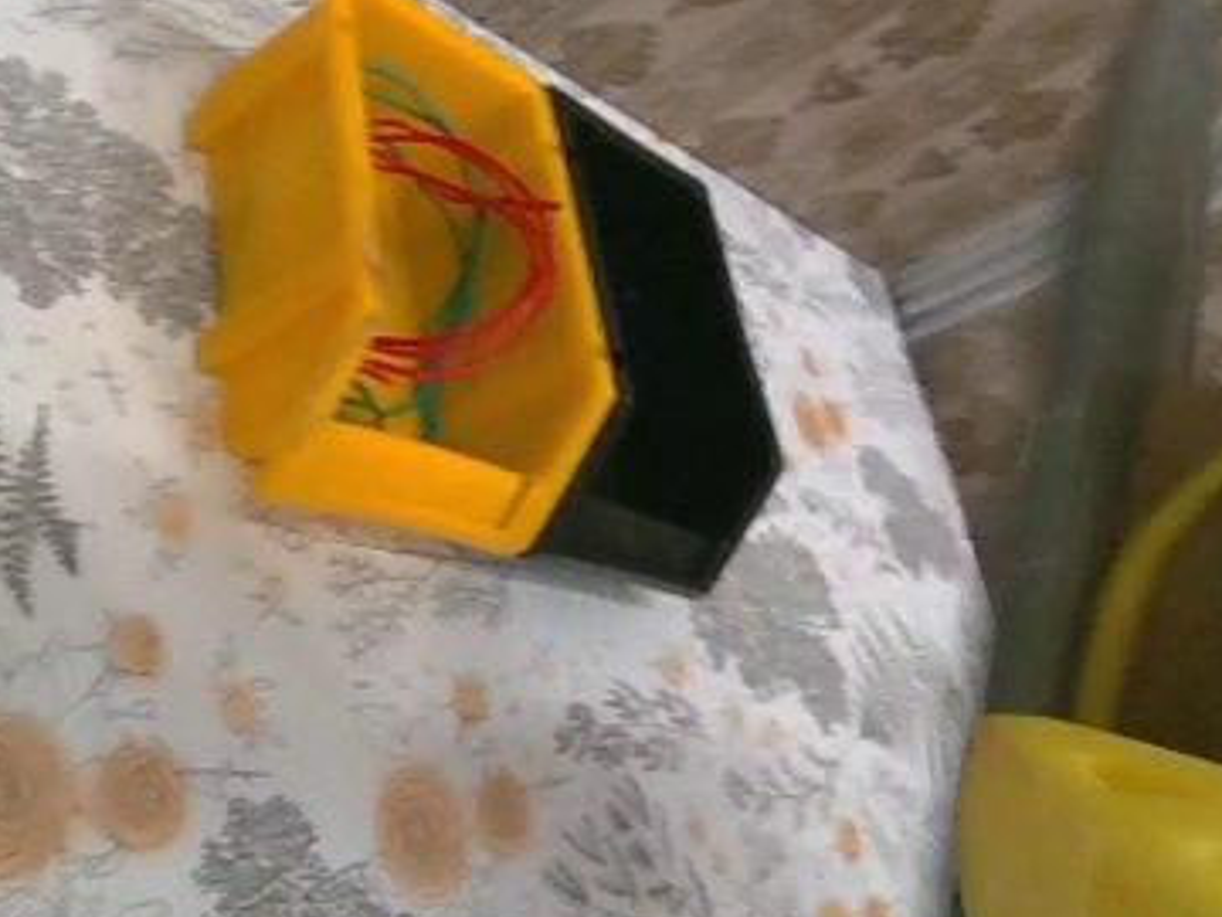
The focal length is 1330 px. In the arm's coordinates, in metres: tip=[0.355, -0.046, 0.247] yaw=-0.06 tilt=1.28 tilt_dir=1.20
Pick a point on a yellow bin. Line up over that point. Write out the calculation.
Yellow bin: pixel (337, 256)
Going straight down, the gripper lands: left of the image
Offset right in the image ≈ 0.119 m
Offset up in the image ≈ 0.229 m
Image right, in the arm's axes = (cos(yaw), sin(yaw)) = (cos(-0.06), sin(-0.06)) = (0.998, -0.060)
Image up, in the arm's axes = (-sin(yaw), cos(yaw)) = (0.060, 0.998)
Move = offset right × image right + offset up × image up = 0.119 × (0.998, -0.060) + 0.229 × (0.060, 0.998) = (0.133, 0.221) m
Goal = tip + move = (0.355, -0.046) + (0.133, 0.221) = (0.488, 0.175) m
Distance to move = √(0.133² + 0.221²) = 0.258 m
Lined up to begin with (within 0.02 m)? 0.258 ≥ 0.02, so no
